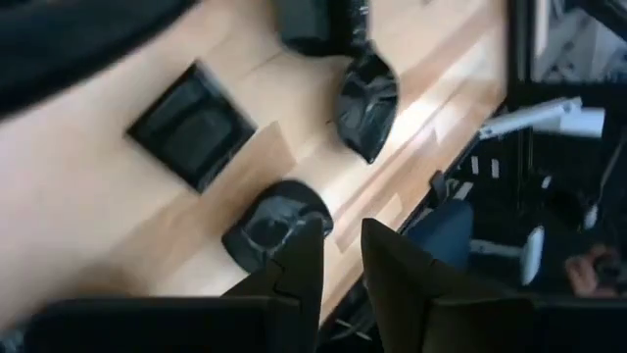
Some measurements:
What is the distance between the camera and the spot at pixel 182,269?

About 23.2 centimetres

Are the camera and the square plate at 191,127 separated by more than 40 centimetres? Write 1 for yes and 0 for no.

0

How far back from the lens is the rounded plate at 275,221?

About 25.0 centimetres

What's farther from the viewpoint: the spot at pixel 546,108 or the spot at pixel 386,311?

The spot at pixel 546,108

What's the camera's distance to the spot at pixel 266,94?

About 24.3 centimetres

How much further from the lens than the spot at pixel 46,283 is the spot at pixel 569,211?

About 44.8 centimetres

What's the range from the camera to the spot at pixel 194,112?

About 20.4 centimetres

